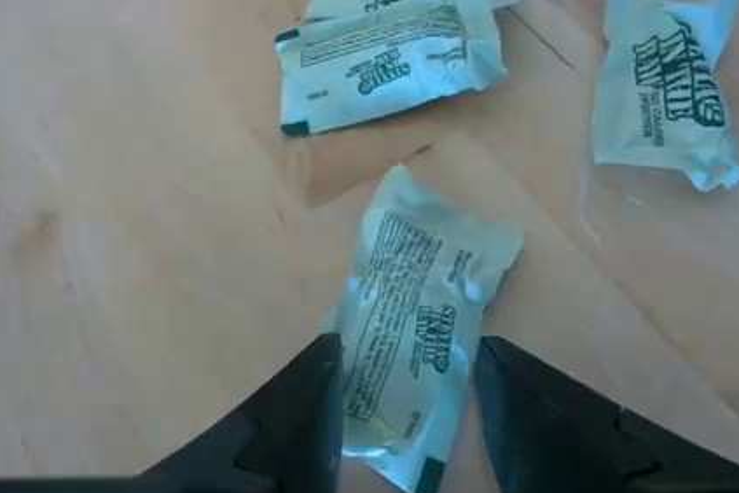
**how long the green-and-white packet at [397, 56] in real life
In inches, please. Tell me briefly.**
Roughly 2.1 in.

